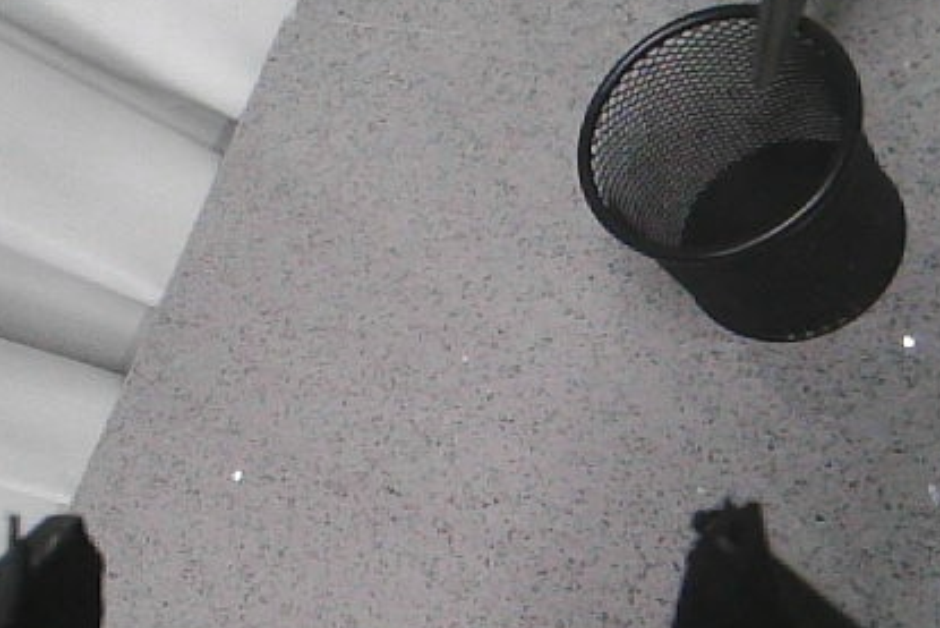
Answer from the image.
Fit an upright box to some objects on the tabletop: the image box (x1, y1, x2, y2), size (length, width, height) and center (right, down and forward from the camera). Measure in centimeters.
black mesh pen holder: [580, 5, 906, 342], [8.4, 8.4, 9.6], [9.8, -4.2, 39.6] cm

